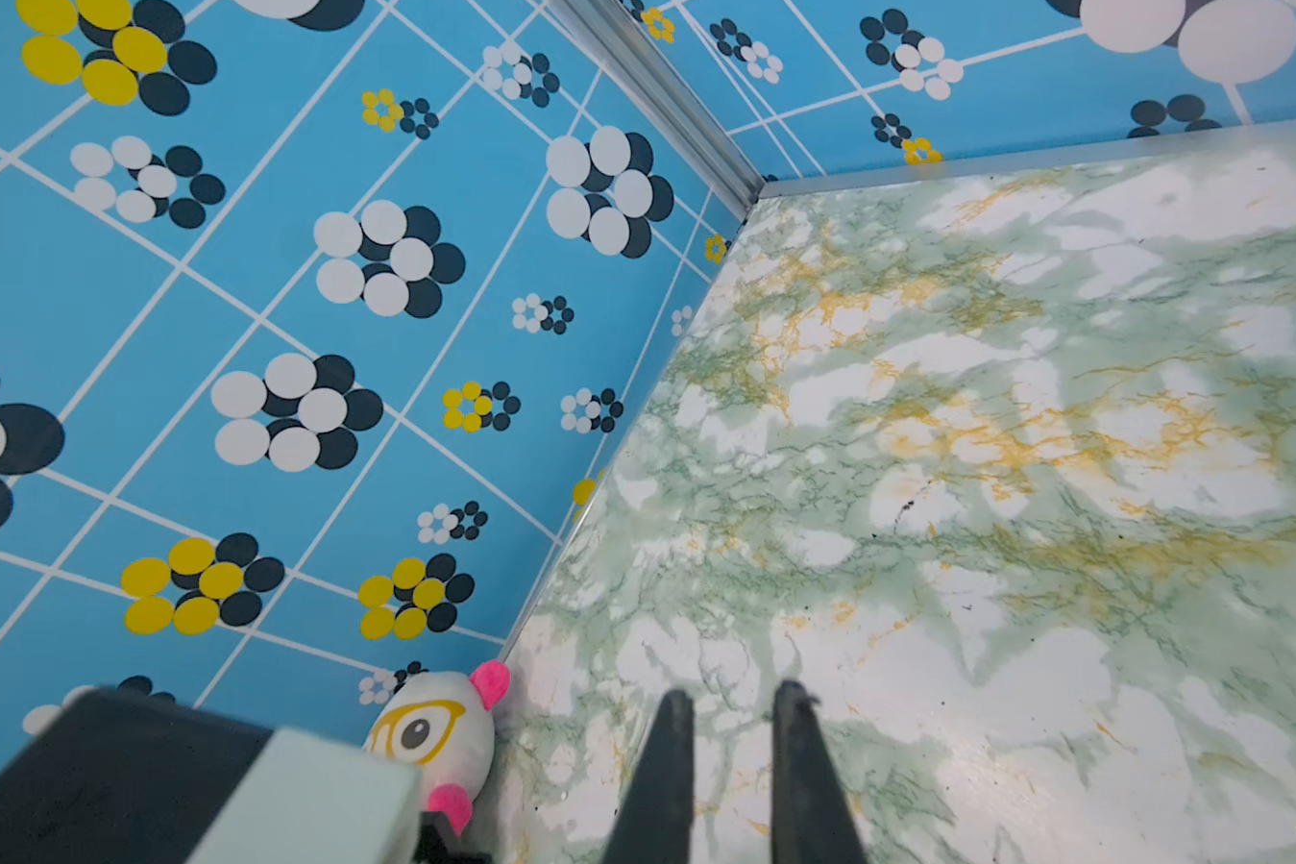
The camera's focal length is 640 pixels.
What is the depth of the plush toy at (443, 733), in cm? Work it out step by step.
Real span ≈ 9.5 cm
Edge pixels: (382, 709), (492, 752)
Span in the image = √((492 - 382)² + (752 - 709)²) = 118 px
Distance = focal length · real span / span in the image = 640 · 9.5 / 118 = 51.5 cm
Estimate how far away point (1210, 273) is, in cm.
34.6
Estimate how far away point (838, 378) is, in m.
0.487
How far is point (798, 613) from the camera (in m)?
0.404
